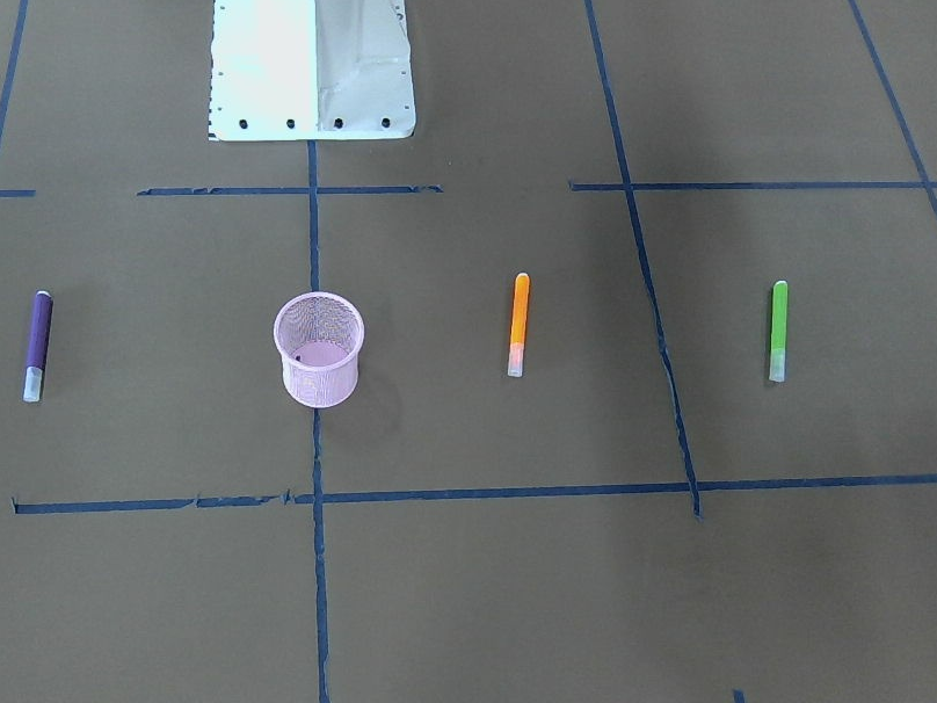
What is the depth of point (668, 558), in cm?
82.3
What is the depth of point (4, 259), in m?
0.932
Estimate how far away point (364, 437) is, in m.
0.863
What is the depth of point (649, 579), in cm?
81.5
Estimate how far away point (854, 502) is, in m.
0.858
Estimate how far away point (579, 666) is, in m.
0.778
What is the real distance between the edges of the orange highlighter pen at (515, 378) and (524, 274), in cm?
13.2
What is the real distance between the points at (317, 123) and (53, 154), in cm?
33.3
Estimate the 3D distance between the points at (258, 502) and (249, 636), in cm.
13.4
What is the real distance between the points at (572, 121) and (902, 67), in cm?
49.7
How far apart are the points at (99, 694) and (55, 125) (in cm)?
69.6
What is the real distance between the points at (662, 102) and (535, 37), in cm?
20.0
